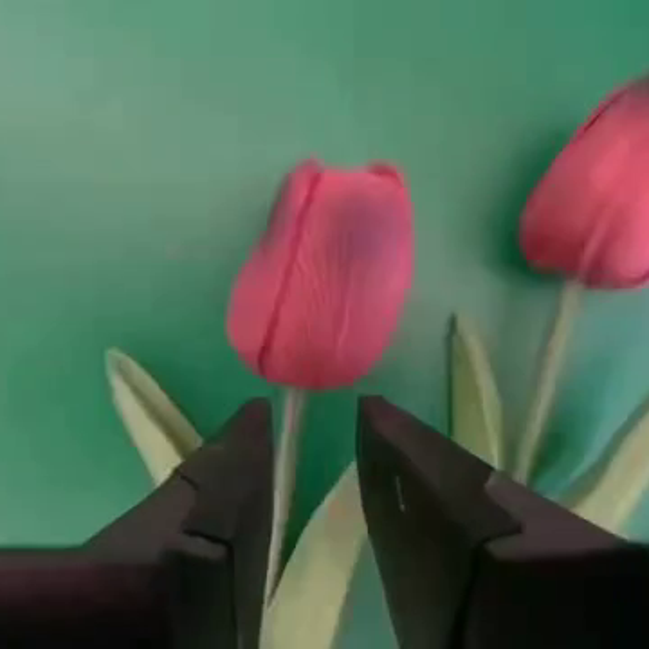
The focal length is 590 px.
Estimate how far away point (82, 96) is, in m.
0.132
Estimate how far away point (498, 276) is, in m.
0.140
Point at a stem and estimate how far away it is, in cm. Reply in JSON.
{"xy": [552, 357], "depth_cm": 14.0}
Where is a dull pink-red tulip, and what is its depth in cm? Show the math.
Position in the image: (325, 276)
Edges: (262, 239), (401, 308)
Size in pixels = sqrt((401 - 262)^2 + (308 - 239)^2) = 155 px
Physical size: about 2.8 cm
Depth = focal length * physical size / size in pixels = 590 * 2.8 / 155 = 10.7 cm
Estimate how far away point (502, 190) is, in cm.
14.0
